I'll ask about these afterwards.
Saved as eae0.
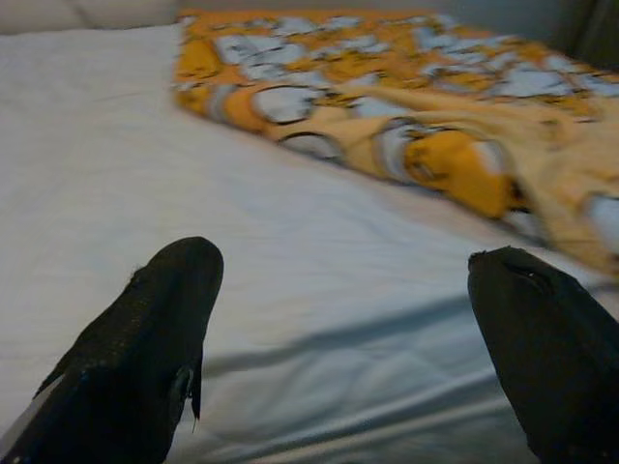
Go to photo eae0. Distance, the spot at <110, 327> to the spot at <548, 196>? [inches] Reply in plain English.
roughly 16.1 inches
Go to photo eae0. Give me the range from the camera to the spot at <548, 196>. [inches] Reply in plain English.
Its depth is about 14.8 inches.
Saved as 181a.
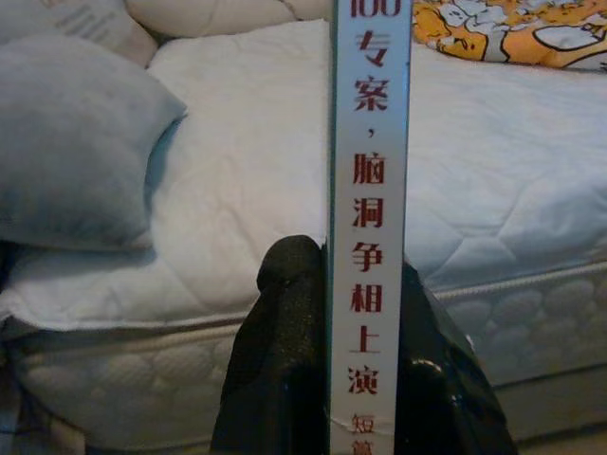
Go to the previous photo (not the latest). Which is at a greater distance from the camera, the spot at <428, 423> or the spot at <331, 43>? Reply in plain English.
The farther one is the spot at <331, 43>.
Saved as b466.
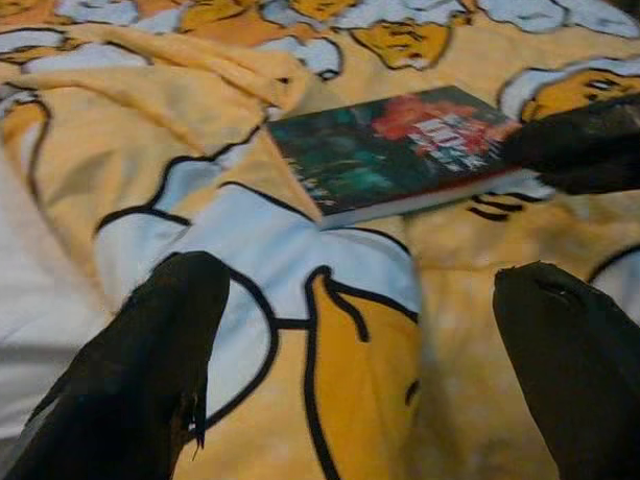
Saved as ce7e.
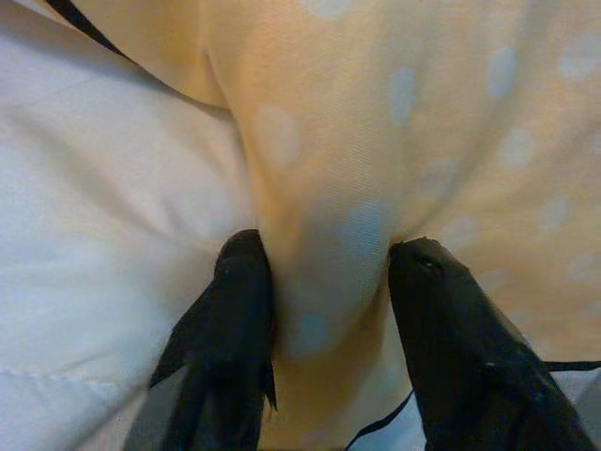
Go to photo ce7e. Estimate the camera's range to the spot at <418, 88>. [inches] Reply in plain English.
3.0 inches.
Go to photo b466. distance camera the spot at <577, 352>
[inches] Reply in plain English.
Depth: 2.8 inches.
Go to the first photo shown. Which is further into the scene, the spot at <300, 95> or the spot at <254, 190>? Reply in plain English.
The spot at <300, 95>, I'd say.
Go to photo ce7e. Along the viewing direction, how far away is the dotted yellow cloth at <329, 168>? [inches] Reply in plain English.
I'd estimate 2.7 inches.
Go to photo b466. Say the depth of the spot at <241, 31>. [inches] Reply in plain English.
Maybe 21.6 inches.
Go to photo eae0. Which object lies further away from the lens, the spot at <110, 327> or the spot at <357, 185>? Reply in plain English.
The spot at <357, 185>.
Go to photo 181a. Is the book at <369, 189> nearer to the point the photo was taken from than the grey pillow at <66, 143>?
Yes.
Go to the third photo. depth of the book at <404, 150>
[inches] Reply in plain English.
The book at <404, 150> sits about 13.1 inches away.
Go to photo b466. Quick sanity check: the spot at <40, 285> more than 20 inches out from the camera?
No.
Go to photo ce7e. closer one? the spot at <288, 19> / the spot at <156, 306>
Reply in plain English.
Closer: the spot at <288, 19>
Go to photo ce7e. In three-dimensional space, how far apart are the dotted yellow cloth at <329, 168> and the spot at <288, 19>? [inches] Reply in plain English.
They're about 1.0 inches apart.
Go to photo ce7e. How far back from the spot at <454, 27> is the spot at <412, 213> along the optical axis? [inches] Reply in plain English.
Around 0.9 inches, I think.
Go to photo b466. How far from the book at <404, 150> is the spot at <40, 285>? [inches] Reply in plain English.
Roughly 11.5 inches.
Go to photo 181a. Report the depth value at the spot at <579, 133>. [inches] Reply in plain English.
That's 20.5 inches.
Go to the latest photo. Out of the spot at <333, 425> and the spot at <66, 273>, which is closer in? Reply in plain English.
Should be the spot at <66, 273>.
